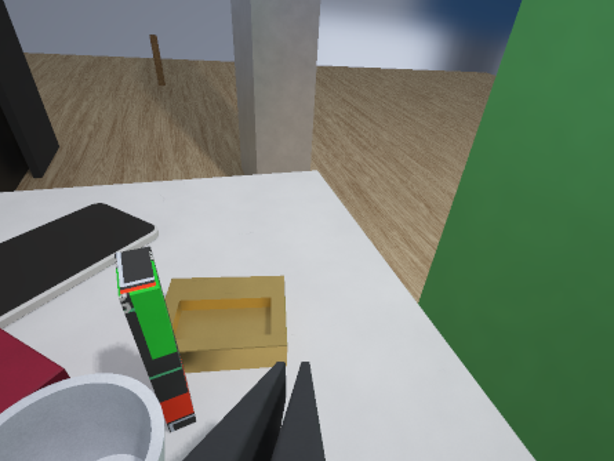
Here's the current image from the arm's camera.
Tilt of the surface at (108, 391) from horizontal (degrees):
80
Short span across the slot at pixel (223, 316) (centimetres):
3
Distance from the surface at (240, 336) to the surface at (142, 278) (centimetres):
9
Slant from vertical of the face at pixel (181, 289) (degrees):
90
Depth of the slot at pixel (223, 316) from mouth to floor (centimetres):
1
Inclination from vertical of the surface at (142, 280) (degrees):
89
